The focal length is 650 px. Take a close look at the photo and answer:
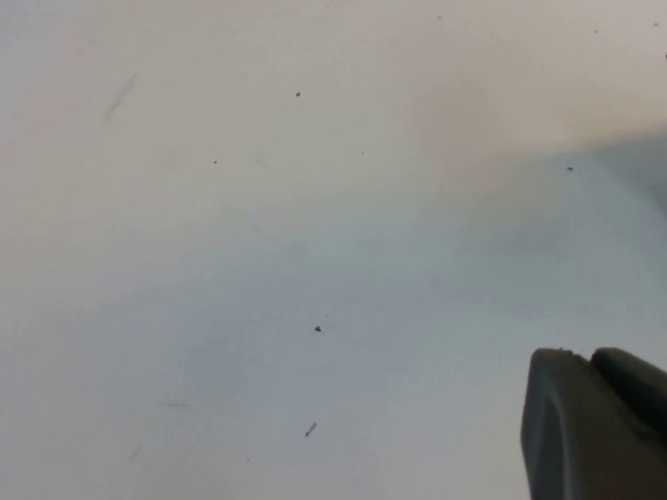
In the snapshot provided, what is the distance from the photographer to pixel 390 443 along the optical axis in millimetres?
227

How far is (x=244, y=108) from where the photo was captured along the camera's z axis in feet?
1.229

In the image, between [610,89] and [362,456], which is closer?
[362,456]

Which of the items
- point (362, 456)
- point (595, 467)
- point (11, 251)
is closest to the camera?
point (595, 467)

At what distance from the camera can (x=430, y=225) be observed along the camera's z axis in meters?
0.298

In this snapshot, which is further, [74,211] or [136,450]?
[74,211]

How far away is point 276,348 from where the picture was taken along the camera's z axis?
25.9 cm

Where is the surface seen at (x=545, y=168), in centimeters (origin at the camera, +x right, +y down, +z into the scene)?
(10.3, -4.0, 32.2)

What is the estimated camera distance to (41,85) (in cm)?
40.4

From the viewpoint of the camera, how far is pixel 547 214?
29.7cm

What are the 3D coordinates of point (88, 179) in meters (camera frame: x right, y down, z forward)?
(-0.126, -0.036, 0.340)

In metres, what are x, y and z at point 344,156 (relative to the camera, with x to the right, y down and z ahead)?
(0.006, -0.048, 0.340)

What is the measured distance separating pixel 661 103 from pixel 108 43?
33.4cm

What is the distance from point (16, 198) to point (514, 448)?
0.265 m

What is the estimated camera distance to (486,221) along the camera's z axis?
0.976 ft

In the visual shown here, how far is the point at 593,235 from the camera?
0.287 meters

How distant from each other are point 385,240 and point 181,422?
11.8 centimetres

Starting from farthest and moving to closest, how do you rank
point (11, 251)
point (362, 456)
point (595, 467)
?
point (11, 251) > point (362, 456) > point (595, 467)

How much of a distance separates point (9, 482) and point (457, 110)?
0.273 metres

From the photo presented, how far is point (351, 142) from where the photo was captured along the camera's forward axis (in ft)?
1.138

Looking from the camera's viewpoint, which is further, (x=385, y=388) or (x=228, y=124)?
(x=228, y=124)

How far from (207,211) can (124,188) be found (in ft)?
0.162
